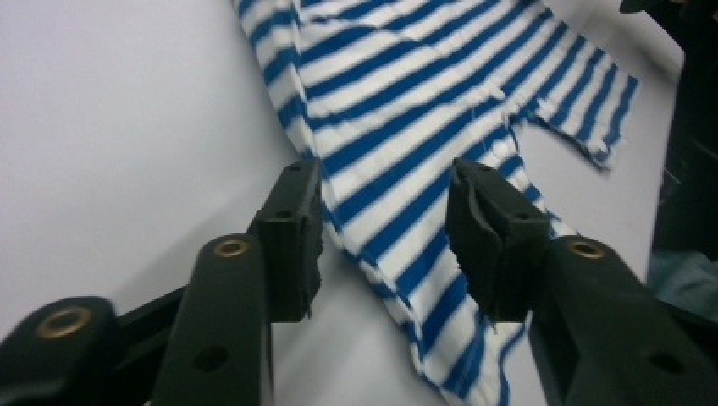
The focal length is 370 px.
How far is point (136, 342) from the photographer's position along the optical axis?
6.4 cm

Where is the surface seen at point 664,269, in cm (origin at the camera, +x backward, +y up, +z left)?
(-26.8, -4.9, -22.5)

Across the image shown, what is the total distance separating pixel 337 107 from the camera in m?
0.171

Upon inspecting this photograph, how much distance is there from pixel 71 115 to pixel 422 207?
0.136 m

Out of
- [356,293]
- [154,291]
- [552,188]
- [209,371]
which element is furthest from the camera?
[552,188]

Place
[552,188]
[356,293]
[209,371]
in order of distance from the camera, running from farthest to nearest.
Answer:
[552,188] > [356,293] > [209,371]

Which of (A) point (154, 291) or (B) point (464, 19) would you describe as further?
(B) point (464, 19)

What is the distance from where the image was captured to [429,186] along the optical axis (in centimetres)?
17.2

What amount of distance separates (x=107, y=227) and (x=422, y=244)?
0.114m

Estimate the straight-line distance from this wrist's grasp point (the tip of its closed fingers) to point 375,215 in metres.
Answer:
0.047

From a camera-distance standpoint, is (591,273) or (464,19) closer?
(591,273)

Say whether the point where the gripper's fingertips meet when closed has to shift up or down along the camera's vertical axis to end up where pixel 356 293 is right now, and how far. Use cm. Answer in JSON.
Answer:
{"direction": "down", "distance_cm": 3.8}

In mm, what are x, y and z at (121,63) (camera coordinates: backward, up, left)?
(-139, 54, 91)

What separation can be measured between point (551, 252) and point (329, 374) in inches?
3.20

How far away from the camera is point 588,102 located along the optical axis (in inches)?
10.56

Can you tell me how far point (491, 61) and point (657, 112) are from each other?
17.7cm

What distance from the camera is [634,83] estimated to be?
314 millimetres

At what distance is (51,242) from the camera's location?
0.106 metres

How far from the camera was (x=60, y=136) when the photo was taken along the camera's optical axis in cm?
12.0

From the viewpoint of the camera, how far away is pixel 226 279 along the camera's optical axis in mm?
66

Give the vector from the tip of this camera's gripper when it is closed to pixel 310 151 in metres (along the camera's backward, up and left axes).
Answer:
(-0.039, 0.016, 0.024)

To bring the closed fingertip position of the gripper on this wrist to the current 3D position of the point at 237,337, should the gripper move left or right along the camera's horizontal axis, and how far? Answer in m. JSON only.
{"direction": "left", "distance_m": 0.022}

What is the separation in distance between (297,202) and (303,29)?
131mm

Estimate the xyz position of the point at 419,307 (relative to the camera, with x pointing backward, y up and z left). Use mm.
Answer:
(-144, -41, -23)

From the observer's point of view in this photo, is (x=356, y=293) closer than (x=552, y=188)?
Yes

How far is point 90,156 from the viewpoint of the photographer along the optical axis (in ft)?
0.395

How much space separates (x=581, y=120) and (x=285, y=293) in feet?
0.822
